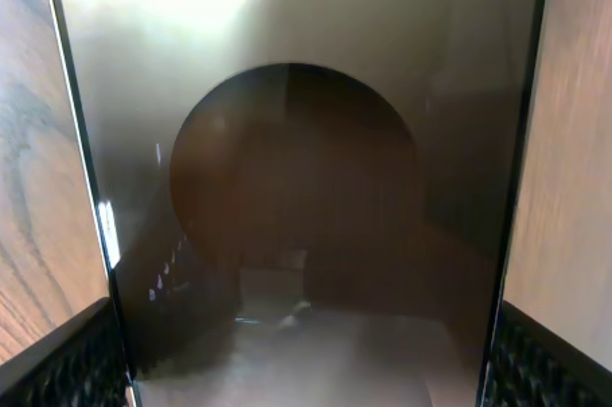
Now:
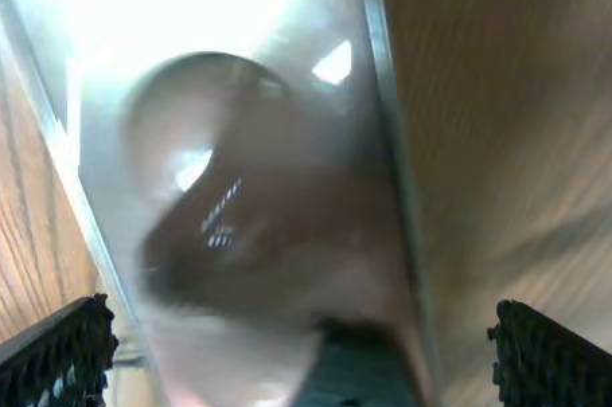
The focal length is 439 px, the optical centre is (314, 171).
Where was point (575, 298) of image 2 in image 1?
[520, 211]
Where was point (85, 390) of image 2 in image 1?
on the gripper
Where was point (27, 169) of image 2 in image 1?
[40, 292]
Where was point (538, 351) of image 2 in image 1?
on the gripper
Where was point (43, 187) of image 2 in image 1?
[57, 300]
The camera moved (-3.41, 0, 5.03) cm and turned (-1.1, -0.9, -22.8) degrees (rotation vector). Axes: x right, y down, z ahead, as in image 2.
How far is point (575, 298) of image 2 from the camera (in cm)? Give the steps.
Same point in image 1: (520, 211)
Lens distortion: small
Without the rotation = (520, 211) rotated by (1.1, 0.9, 22.8) degrees = (497, 281)
Parallax in x = 497 − 575 = -78 px
Pixels from centre = 497 − 314 = 183 px
Depth = (focal length × move right − pixels from centre × move ahead) ÷ parallax = (439 × (-3.41) − 183 × 5.03) ÷ (-78) = (-1496.99 − 920.49) ÷ (-78) = -2417.48 ÷ (-78) = 31.0 cm
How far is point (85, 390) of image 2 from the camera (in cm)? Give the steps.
Same point in image 1: it moves with the camera, so can't triangulate
Depth ≈ 8.5 cm
